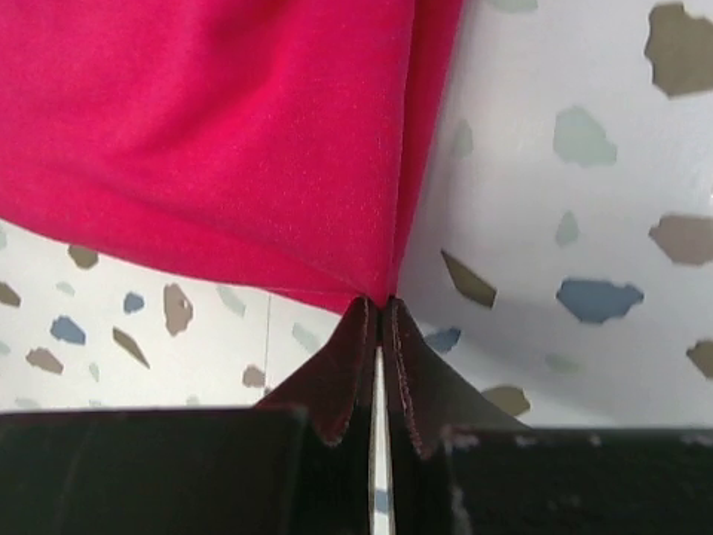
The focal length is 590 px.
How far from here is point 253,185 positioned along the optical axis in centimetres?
14.2

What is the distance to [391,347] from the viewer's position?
0.109 m

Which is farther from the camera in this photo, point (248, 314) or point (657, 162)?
point (248, 314)

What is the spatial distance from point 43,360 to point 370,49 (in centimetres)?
19.5

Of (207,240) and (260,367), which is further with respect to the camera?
(260,367)

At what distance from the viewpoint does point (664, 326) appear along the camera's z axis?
0.427ft

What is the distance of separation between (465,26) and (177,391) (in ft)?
0.525

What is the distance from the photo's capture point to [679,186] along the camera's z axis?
0.116 m

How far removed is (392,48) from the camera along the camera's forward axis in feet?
0.390

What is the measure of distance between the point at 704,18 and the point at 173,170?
0.402 feet

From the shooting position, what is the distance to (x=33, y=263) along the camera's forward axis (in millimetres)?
217

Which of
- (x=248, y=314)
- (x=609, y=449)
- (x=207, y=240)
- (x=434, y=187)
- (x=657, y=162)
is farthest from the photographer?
(x=248, y=314)

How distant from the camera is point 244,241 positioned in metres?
0.155

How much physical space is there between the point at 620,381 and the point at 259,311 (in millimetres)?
103

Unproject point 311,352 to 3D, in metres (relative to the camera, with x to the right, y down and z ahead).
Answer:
(-0.014, 0.026, 0.179)

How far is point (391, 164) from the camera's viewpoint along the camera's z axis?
128 millimetres

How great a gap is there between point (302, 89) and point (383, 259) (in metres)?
0.043

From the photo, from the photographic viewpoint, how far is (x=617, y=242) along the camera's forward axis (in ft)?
0.415

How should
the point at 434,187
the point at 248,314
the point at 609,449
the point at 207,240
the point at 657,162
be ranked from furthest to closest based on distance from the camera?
the point at 248,314
the point at 207,240
the point at 434,187
the point at 657,162
the point at 609,449

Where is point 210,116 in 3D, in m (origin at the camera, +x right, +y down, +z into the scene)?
(-0.035, -0.036, 0.141)

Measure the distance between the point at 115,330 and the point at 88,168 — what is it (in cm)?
7.2

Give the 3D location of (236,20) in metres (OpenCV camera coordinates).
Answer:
(-0.027, -0.055, 0.128)

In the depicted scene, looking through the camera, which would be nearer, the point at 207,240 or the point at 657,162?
the point at 657,162
